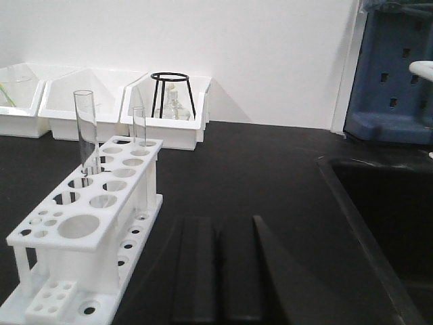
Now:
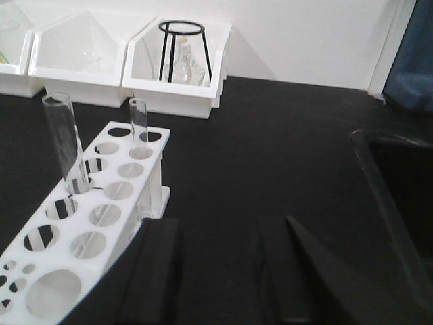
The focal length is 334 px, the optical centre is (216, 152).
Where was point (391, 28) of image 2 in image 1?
[343, 77]
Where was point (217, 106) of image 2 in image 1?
[201, 141]
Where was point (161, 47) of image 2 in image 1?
[152, 94]
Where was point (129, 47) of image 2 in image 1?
[126, 91]
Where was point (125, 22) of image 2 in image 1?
[121, 77]
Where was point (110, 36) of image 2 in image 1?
[108, 90]
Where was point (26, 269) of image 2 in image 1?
[56, 214]
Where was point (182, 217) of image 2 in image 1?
[173, 216]
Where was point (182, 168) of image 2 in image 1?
[172, 184]
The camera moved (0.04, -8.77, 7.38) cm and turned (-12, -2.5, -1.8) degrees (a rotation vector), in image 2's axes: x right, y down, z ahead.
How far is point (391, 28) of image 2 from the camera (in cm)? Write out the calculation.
Same point in image 1: (343, 77)
Lens distortion: small
Corrected for the turn = (343, 77) rotated by (12, 2.5, 1.8) degrees = (374, 1)
Parallax in y = 1 − 28 = -27 px
Pixels from centre = 1 − 152 = -151 px
Depth = (focal length × move down − pixels from centre × move ahead) / parallax = (334 × (-8.77) − (-151) × 7.38) / (-27) = (-2929.18 − (-1114.38)) / (-27) = -1814.8 / (-27) = 67.2 cm
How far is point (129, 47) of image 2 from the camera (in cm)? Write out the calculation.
Same point in image 1: (126, 91)
Lens distortion: small
Corrected for the turn = (126, 91) rotated by (12, 2.5, 1.8) degrees = (139, 13)
Parallax in y = 13 − 47 = -34 px
Pixels from centre = 13 − 152 = -139 px
Depth = (focal length × move down − pixels from centre × move ahead) / parallax = (334 × (-8.77) − (-139) × 7.38) / (-34) = (-2929.18 − (-1025.82)) / (-34) = -1903.36 / (-34) = 56.0 cm
